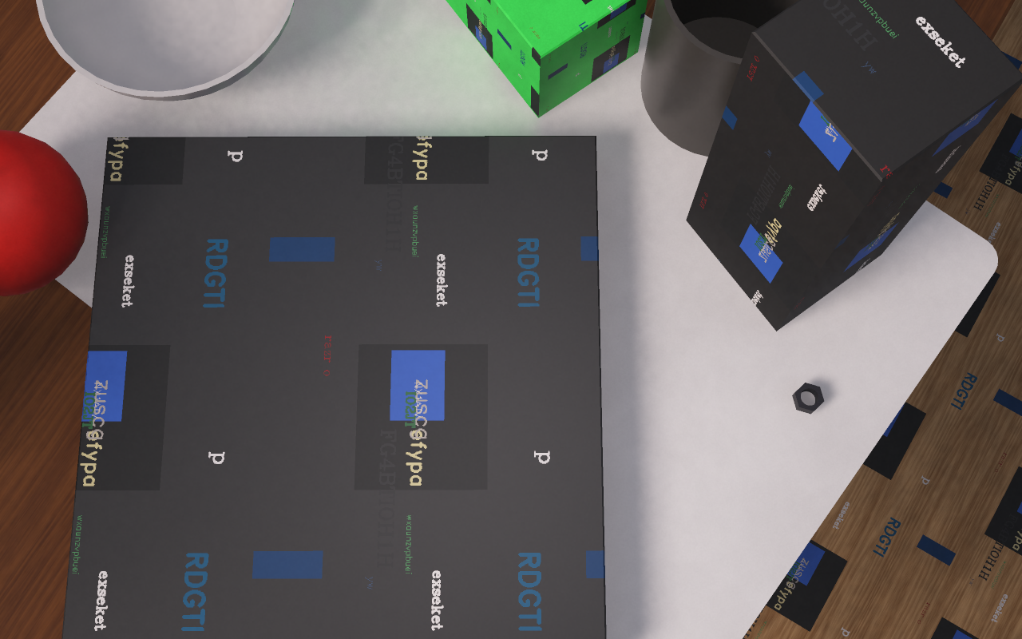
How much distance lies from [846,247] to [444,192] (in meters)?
0.203

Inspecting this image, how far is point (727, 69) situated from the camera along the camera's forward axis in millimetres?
587

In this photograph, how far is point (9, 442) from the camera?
2.100 ft

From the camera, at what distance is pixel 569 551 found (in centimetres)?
59.9

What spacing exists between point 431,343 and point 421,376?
1.7cm

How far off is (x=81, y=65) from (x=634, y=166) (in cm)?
28.3

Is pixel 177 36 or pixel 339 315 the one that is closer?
pixel 339 315

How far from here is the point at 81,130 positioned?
2.247ft

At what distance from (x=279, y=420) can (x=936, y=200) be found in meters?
1.240

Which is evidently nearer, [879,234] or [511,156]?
[879,234]

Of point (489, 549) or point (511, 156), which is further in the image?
point (511, 156)

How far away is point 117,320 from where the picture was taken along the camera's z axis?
631 mm

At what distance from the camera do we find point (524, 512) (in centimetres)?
60.5

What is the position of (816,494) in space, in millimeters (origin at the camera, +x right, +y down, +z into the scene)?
(147, 84, 630)

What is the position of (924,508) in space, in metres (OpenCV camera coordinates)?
(0.490, 0.224, 1.548)

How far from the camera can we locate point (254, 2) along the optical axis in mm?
698

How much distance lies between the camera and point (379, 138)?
2.154ft
